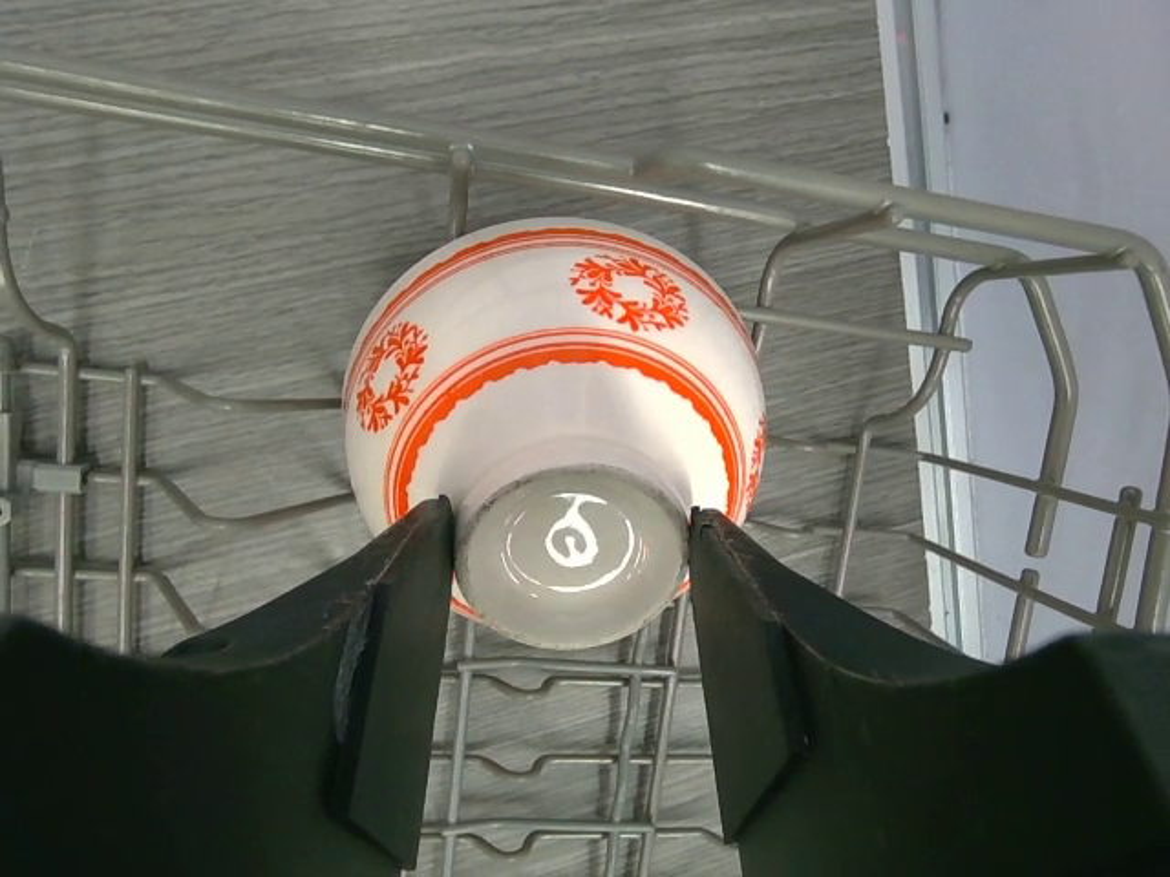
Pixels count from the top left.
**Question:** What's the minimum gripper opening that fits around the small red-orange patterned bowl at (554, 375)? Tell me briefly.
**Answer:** 3.2 inches, roughly.

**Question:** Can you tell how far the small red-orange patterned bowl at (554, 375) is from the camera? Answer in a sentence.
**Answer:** It's roughly 5.3 inches from the lens.

